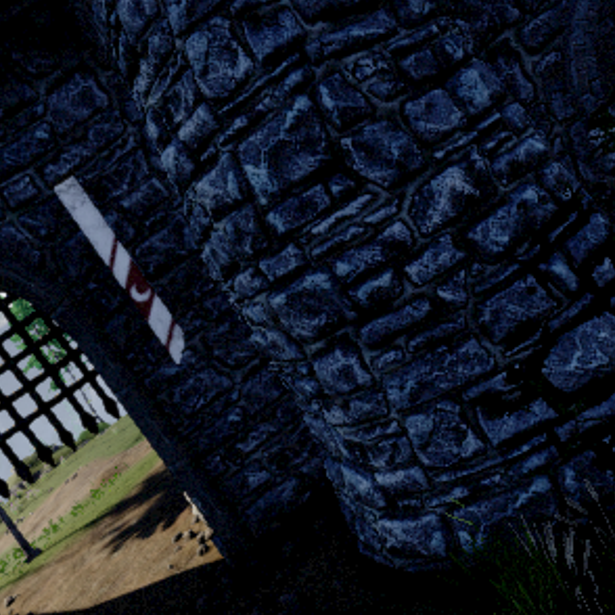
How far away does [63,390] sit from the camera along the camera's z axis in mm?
11921

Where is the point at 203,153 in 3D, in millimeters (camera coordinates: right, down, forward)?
(-1064, -1519, 6766)

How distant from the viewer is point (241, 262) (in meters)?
6.99

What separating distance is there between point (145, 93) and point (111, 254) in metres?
2.27

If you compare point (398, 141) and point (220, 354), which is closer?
point (398, 141)

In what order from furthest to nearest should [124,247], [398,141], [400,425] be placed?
[124,247], [400,425], [398,141]

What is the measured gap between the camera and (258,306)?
23.9 feet

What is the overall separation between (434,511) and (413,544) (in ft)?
1.73

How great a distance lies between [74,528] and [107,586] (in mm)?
6695

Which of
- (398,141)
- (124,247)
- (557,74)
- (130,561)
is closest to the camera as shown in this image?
(398,141)

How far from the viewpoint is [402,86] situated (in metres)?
6.34

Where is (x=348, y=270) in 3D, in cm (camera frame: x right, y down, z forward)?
(35, -31, 631)

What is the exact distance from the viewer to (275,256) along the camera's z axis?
6678 mm

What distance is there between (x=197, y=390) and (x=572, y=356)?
5337mm

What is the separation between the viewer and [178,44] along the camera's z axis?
21.3ft

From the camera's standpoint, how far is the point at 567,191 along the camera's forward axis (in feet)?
23.3

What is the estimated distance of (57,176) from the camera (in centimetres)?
931

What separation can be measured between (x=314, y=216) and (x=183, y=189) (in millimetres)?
1876

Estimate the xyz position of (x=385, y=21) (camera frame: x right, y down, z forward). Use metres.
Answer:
(0.67, -2.56, 6.43)

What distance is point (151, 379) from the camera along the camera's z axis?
380 inches

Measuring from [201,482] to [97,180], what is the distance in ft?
15.2

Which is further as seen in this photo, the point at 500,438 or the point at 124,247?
the point at 124,247

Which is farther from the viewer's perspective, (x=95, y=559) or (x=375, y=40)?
(x=95, y=559)
